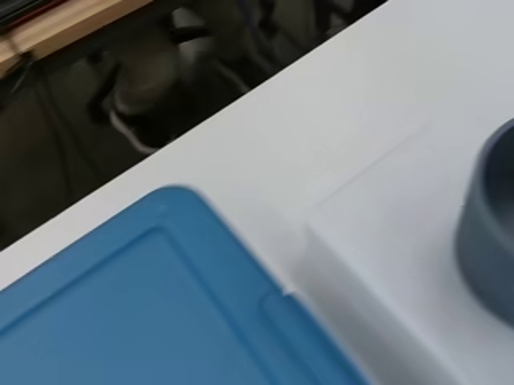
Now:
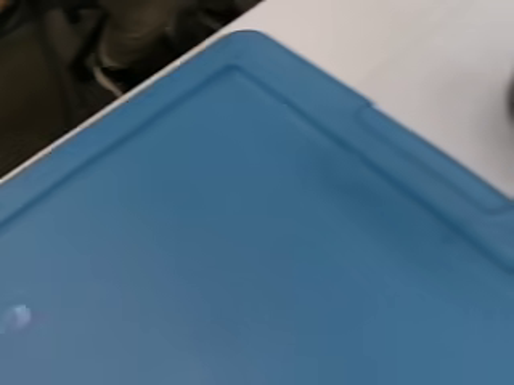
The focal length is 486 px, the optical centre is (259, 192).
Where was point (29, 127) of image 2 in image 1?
[44, 165]
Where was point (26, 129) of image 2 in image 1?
[41, 166]
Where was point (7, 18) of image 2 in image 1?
[13, 80]
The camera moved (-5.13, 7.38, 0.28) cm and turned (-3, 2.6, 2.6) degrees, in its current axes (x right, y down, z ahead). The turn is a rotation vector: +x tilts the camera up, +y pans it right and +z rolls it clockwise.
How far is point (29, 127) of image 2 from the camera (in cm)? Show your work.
Match in image 1: (44, 165)
Lens distortion: small
With the camera's turn undone = (44, 165) rotated by (3, -2.6, -2.6) degrees = (15, 149)
Parallax in y = 149 − 127 = 22 px
Pixels from centre = 149 − 192 = -43 px
Depth = (focal length × move down − pixels from centre × move ahead) ÷ parallax = (486 × 7.38 − (-43) × 0.28) ÷ 22 = (3586.68 − (-12.04)) ÷ 22 = 3598.72 ÷ 22 = 163.6 cm
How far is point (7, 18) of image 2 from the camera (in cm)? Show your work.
Match in image 1: (13, 80)
Lens distortion: small
With the camera's turn undone = (13, 80) rotated by (3, -2.6, -2.6) degrees = (-25, 62)
Parallax in y = 62 − 18 = 44 px
Pixels from centre = 62 − 192 = -130 px
Depth = (focal length × move down − pixels from centre × move ahead) ÷ parallax = (486 × 7.38 − (-130) × 0.28) ÷ 44 = (3586.68 − (-36.4)) ÷ 44 = 3623.08 ÷ 44 = 82.3 cm
